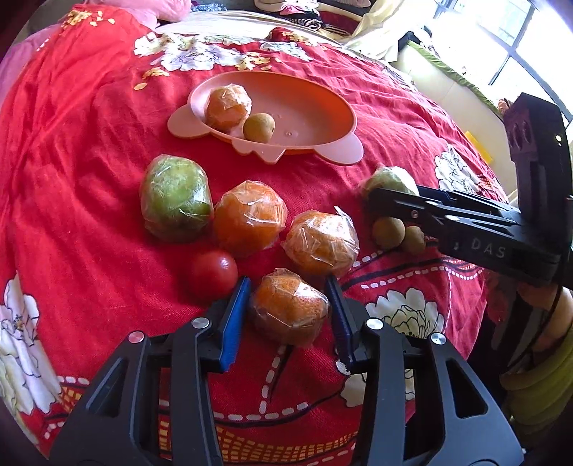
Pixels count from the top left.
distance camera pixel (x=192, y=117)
About 150 millimetres from the camera.

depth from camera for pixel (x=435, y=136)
Pixel (x=435, y=136) sits about 282 millimetres away.

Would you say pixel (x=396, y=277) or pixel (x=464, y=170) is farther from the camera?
I think pixel (x=464, y=170).

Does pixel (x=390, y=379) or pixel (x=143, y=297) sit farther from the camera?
Pixel (x=143, y=297) is more distant.

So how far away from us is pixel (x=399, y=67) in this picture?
1362 millimetres.

